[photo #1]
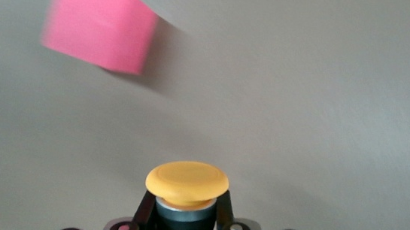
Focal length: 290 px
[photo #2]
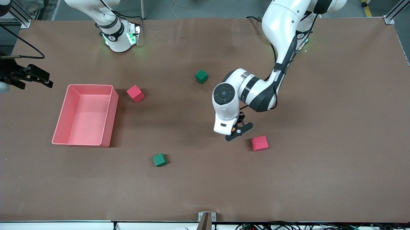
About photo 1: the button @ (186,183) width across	0.04m.
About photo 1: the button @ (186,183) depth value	0.13m.
